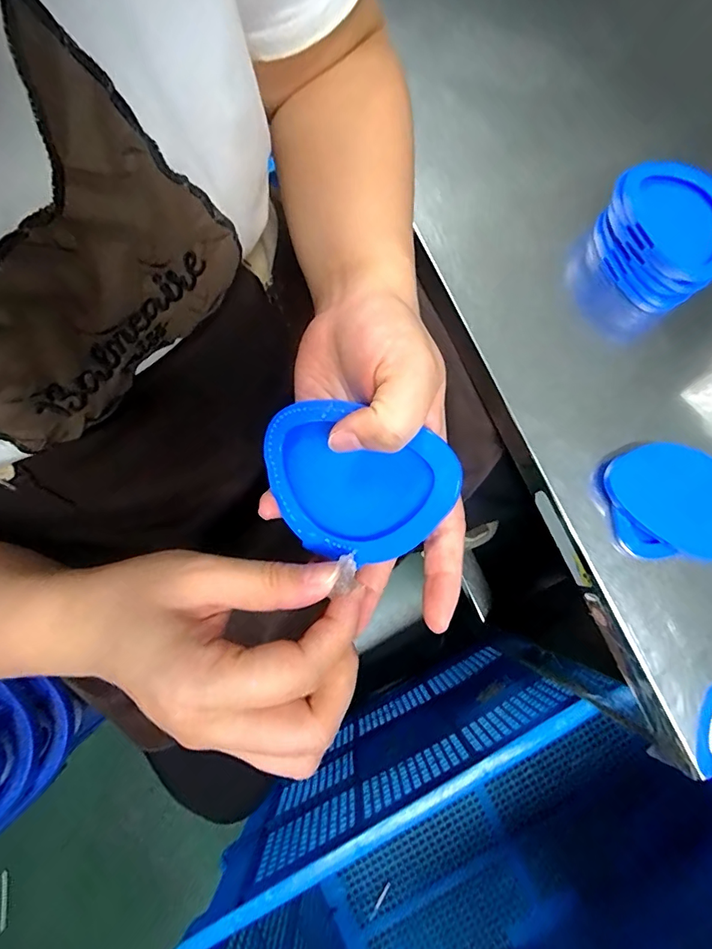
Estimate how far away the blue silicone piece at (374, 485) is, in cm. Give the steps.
Opposite edges: (267, 480), (462, 480)
Real size ≈ 8.9 cm
Size in pixels = 462 - 267 = 195 px
Focal length ≈ 470 px
Distance from the camera = focal length × real size / size in pixels = 470 × 8.9 / 195 = 21.5 cm
